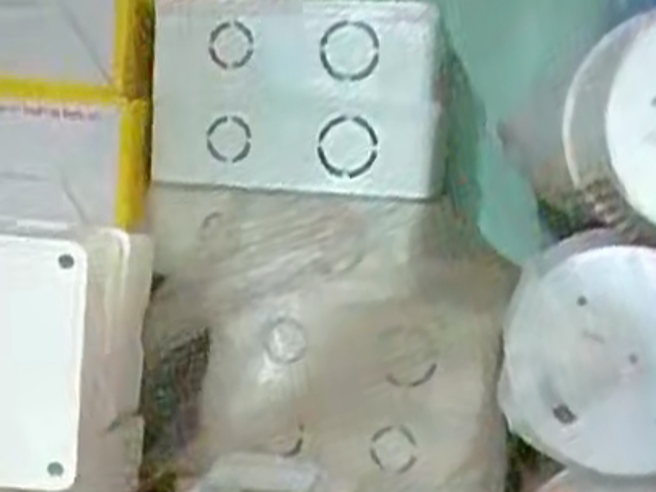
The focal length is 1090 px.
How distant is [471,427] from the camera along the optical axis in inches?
22.47

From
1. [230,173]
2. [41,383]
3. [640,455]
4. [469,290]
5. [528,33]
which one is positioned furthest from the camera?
[528,33]

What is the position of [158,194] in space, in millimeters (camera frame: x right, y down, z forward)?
(-95, -29, 611)

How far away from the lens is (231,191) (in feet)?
2.06

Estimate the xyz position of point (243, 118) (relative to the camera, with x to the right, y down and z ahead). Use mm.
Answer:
(-48, -72, 614)

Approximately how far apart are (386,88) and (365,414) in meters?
0.18

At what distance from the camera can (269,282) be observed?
585mm

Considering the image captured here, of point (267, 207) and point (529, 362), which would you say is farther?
point (267, 207)

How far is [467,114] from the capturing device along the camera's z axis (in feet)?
2.48

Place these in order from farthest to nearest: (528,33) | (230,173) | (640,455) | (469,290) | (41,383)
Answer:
(528,33)
(230,173)
(469,290)
(41,383)
(640,455)

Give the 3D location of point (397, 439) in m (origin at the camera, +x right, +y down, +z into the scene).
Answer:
(0.037, 0.102, 0.575)

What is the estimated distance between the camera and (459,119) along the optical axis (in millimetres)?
742

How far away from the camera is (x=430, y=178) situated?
0.61 m

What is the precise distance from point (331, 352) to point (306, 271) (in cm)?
4.6

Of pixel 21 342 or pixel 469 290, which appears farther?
pixel 469 290

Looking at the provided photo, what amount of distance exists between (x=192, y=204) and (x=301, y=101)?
8.6 centimetres

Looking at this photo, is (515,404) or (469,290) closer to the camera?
(515,404)

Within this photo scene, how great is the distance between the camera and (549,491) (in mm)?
494

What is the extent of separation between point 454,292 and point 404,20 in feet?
0.49

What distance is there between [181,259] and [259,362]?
0.07m

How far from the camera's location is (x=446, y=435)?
573mm

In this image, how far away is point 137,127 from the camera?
0.61 metres

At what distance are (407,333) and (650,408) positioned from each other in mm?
153
